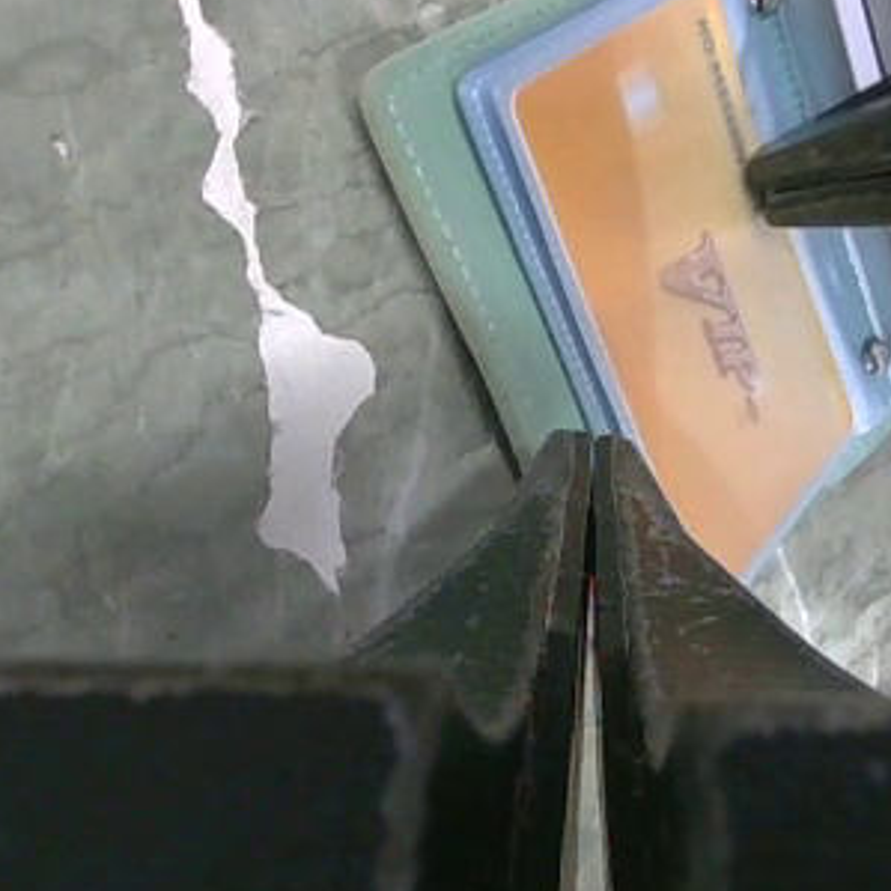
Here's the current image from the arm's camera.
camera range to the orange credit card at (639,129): 17.6 cm
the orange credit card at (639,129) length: 8.6 cm
